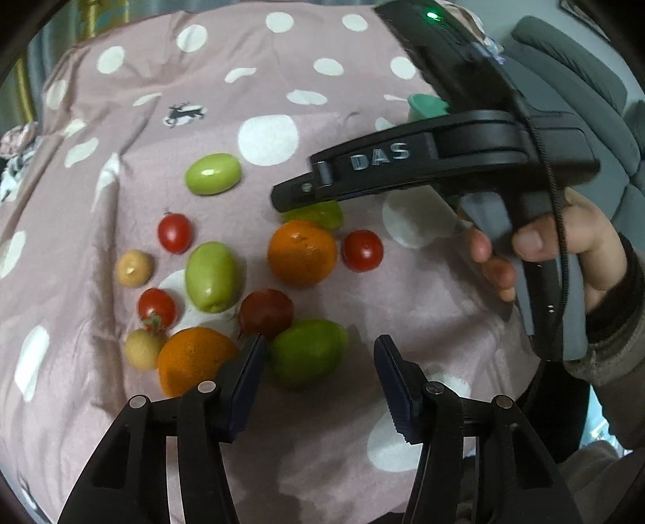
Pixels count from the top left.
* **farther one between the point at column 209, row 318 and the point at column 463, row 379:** The point at column 209, row 318
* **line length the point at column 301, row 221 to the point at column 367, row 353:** 9.2cm
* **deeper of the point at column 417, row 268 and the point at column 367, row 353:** The point at column 417, row 268
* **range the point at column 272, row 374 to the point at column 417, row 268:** 13.0cm
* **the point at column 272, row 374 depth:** 13.6cm
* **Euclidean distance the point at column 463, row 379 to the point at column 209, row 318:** 15.8cm
